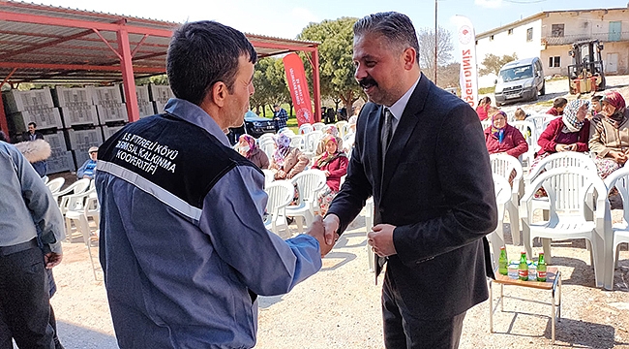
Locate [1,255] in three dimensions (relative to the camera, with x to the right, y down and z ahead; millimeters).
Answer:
(-1686, 435, 2207)

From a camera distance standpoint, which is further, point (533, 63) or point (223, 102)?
point (533, 63)

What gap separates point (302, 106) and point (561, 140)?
9.85m

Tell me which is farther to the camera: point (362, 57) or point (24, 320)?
point (24, 320)

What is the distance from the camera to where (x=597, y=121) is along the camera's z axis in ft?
18.6

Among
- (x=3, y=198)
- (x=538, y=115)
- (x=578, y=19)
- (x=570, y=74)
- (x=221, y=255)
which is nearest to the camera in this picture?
(x=221, y=255)

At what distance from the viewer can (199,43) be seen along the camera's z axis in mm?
1069

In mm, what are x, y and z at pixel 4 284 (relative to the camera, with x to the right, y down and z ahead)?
(-1681, 595, 2221)

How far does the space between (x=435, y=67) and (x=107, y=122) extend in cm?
1447

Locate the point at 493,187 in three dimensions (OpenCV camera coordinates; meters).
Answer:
(0.61, 0.04, 1.39)

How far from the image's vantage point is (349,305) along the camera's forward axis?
372 cm

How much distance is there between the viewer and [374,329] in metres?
3.29

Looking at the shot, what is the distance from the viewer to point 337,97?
29.7m

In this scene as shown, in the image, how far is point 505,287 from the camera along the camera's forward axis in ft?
12.3

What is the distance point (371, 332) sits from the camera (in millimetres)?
3254

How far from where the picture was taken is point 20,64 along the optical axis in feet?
44.2

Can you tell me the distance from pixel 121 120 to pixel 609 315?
1675cm

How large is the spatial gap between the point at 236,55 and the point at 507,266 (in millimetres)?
2850

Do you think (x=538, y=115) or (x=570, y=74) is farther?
(x=570, y=74)

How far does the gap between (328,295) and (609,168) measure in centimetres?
400

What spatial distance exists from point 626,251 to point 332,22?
27914 mm

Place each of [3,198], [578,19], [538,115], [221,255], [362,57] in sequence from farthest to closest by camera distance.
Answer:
1. [578,19]
2. [538,115]
3. [3,198]
4. [362,57]
5. [221,255]

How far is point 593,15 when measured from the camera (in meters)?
40.2
